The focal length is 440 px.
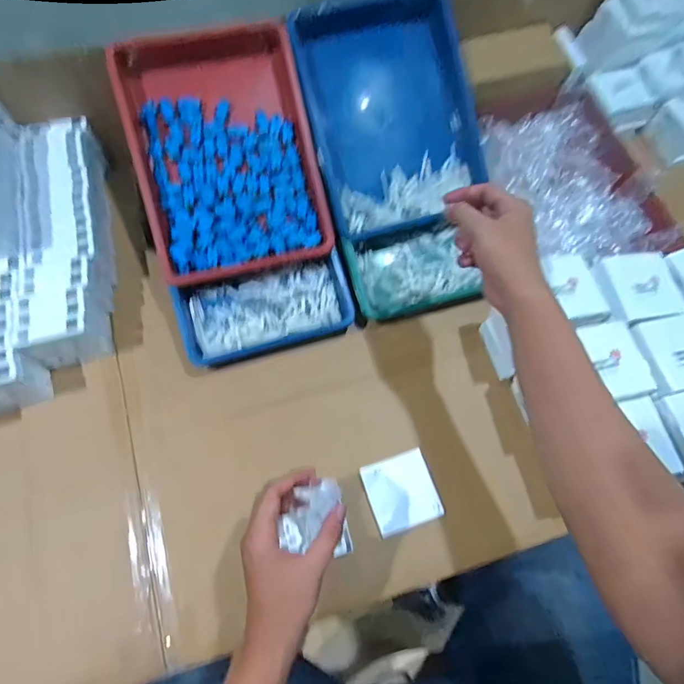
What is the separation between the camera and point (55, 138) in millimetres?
634

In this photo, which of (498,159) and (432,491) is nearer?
(432,491)

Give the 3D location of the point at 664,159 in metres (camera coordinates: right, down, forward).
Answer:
(0.552, -0.311, 0.789)

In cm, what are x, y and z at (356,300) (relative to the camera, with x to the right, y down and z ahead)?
(2.0, -5.9, 64.6)

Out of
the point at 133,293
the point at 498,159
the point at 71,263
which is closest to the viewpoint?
the point at 71,263

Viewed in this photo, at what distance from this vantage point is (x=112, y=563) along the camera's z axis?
51.0 centimetres

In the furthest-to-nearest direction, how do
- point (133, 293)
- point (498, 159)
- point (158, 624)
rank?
point (498, 159), point (133, 293), point (158, 624)

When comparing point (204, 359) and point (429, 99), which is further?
point (429, 99)

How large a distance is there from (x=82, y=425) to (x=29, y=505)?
0.12 metres

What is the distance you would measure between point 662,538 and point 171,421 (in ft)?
1.74

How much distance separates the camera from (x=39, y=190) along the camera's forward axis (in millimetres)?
606

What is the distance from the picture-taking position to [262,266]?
62.8 cm

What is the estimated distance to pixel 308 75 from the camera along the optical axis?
0.64 m

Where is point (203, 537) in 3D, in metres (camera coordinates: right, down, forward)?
(-0.175, 0.248, 0.541)

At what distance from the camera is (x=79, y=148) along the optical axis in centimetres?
63.0

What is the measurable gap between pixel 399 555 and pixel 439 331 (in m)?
0.31

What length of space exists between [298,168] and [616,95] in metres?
0.56

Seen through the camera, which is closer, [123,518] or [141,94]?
[123,518]

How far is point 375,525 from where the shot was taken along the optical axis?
0.56 m

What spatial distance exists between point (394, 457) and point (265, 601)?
0.25 meters

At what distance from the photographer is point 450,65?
2.270 feet

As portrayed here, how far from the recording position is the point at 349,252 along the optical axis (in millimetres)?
643

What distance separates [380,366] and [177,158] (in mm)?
403
